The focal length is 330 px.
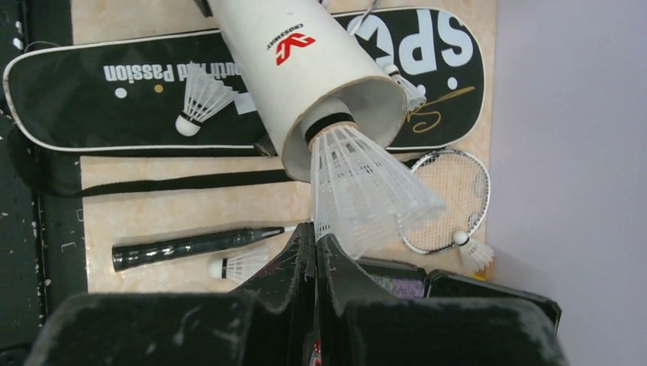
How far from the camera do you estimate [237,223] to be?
1.481 ft

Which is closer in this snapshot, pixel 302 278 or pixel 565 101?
pixel 302 278

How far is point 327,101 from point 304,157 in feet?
0.10

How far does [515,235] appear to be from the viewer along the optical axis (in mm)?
649

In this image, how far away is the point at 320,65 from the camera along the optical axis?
14.0 cm

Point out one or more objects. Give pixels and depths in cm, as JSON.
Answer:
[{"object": "bag", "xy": [199, 98], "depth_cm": 36.8}, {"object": "shuttlecock", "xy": [366, 191], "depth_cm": 13.6}]

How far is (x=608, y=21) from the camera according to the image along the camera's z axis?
1.665 ft

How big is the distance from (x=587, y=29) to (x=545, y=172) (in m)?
0.24

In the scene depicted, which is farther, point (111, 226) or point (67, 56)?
point (111, 226)

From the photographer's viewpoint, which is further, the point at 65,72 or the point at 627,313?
the point at 627,313

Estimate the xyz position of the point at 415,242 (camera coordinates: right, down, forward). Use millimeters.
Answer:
(169, 106, 609)

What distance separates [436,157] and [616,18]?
333mm

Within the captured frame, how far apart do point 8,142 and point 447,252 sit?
0.67 metres

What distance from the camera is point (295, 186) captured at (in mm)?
482

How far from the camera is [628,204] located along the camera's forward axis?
49.3cm

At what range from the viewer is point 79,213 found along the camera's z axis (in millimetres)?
375

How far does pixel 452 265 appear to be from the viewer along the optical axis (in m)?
0.66

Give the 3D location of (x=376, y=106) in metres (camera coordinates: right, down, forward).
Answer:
(0.027, -0.041, 0.171)
